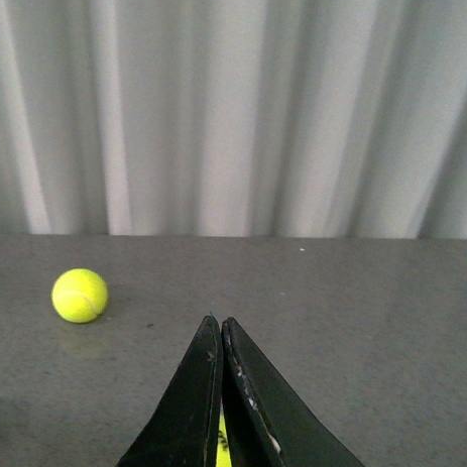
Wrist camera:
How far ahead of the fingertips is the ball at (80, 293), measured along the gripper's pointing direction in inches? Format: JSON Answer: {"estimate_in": 12.2}
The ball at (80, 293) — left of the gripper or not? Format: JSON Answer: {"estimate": true}
